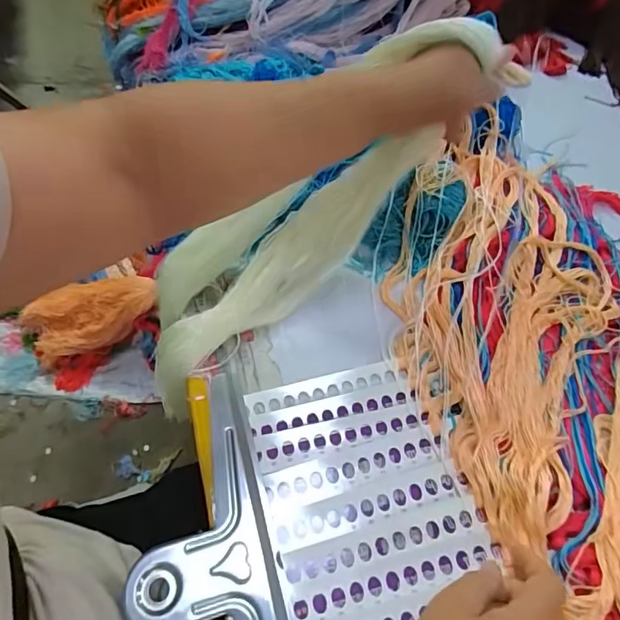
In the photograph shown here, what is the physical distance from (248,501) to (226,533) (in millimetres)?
28

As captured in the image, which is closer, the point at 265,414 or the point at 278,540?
the point at 278,540

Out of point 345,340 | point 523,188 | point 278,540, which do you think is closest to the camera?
point 278,540

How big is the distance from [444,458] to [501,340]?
0.12 m

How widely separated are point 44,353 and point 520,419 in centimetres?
101.4

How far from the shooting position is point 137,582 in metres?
0.33

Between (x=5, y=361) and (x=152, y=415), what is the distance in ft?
1.22

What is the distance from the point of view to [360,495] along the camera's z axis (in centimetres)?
37.8

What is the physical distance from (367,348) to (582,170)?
15.45 inches

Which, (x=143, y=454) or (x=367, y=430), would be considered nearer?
(x=367, y=430)

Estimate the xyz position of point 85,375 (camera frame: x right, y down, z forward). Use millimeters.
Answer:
(-514, 148, 1075)

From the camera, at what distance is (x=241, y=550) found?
13.88 inches

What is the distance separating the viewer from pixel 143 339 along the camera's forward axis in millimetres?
1070

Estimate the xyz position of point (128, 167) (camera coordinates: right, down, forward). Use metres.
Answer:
(-0.111, -0.087, 0.279)

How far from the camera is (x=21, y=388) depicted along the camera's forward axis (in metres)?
1.05

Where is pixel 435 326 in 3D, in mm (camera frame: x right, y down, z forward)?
(118, 15, 446)

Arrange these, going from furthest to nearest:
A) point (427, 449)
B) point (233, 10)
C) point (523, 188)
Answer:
1. point (233, 10)
2. point (523, 188)
3. point (427, 449)

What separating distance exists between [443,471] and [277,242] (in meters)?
0.25

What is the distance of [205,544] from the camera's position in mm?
353

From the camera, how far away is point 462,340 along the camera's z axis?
17.01 inches

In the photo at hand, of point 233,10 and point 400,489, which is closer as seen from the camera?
point 400,489

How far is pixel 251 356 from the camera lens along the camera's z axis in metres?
0.45

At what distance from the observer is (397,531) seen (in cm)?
36.5
